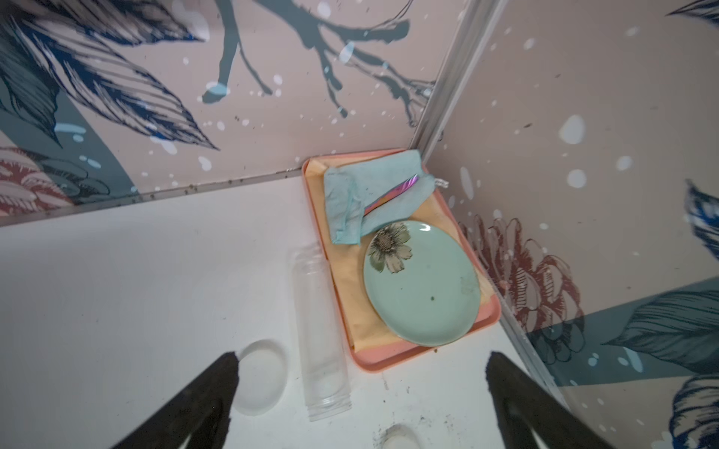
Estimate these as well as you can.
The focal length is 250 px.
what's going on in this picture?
a gripper's dark fingers are over a white table holding a tray with a plate and a folded cloth, with a long clear container and a round whitish item nearby.
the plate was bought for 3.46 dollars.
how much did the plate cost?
3.46 dollars
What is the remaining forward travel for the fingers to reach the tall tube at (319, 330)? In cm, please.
19.7 cm.
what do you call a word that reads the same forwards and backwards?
a palindrome
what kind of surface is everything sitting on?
it's all on a plain white tabletop in a corner between patterned walls.
